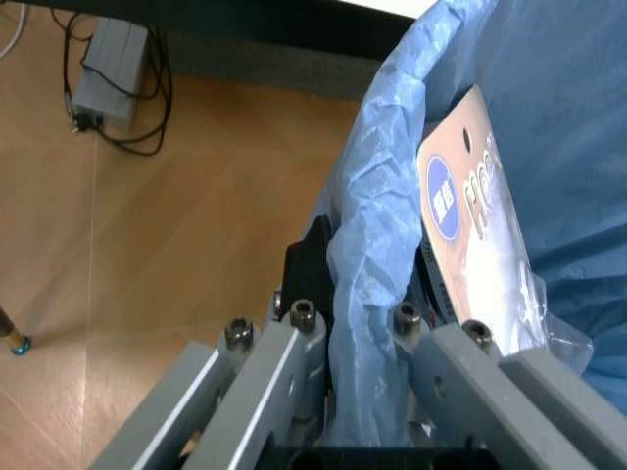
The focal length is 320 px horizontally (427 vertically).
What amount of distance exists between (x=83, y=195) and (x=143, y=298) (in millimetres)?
241

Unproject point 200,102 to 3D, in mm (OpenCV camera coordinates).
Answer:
(-325, -300, 935)

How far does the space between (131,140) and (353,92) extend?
0.72m

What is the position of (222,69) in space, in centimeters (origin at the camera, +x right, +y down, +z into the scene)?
(-26.4, -38.3, 95.5)

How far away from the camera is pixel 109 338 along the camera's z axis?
69.5 centimetres

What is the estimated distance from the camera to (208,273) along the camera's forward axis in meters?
0.81

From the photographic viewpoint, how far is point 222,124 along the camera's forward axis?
0.94 metres

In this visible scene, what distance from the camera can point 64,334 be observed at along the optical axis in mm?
669

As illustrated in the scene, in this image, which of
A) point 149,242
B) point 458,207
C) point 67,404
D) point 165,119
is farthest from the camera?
point 165,119

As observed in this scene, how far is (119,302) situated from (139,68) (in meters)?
0.47

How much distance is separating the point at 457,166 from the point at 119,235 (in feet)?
2.71

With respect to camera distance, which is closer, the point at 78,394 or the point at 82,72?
the point at 78,394

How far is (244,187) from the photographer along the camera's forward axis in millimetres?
911

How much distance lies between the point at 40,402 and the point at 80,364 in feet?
0.26

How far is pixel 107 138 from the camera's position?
31.92 inches

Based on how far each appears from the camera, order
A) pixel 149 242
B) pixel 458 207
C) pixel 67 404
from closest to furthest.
pixel 458 207, pixel 67 404, pixel 149 242

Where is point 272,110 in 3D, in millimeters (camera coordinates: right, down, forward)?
(-119, -308, 1020)

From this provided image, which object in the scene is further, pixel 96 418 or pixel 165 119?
pixel 165 119

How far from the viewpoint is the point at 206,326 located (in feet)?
2.53

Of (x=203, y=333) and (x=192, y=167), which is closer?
(x=203, y=333)

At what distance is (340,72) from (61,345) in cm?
93.9

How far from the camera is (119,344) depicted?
2.290 feet

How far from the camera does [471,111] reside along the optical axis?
13.9cm
